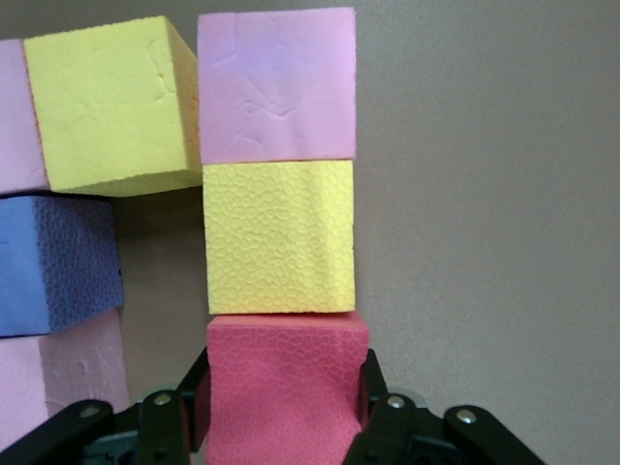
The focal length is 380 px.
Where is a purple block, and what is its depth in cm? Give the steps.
Location: (22, 167)
Opposite edges: (24, 58), (24, 190)
Apparent size = 190 - 58 = 132 px
Real size ≈ 5.3 cm
Depth = focal length × real size / apparent size = 380 × 5.3 / 132 = 15.3 cm
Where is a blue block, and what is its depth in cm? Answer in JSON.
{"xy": [59, 256], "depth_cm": 16.3}
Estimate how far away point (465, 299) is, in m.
0.207
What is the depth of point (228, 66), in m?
0.146
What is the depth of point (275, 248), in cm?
14.6
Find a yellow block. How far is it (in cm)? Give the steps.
Location: (278, 218)
Opposite edges: (278, 163), (279, 312)
Apparent size = √((279 - 278)² + (312 - 163)²) = 149 px
Real size ≈ 5.8 cm
Depth = focal length × real size / apparent size = 380 × 5.8 / 149 = 14.8 cm
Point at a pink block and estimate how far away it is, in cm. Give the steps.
Location: (276, 70)
Opposite edges: (199, 88), (355, 82)
Apparent size = √((355 - 199)² + (88 - 82)²) = 156 px
Real size ≈ 6.1 cm
Depth = focal length × real size / apparent size = 380 × 6.1 / 156 = 14.9 cm
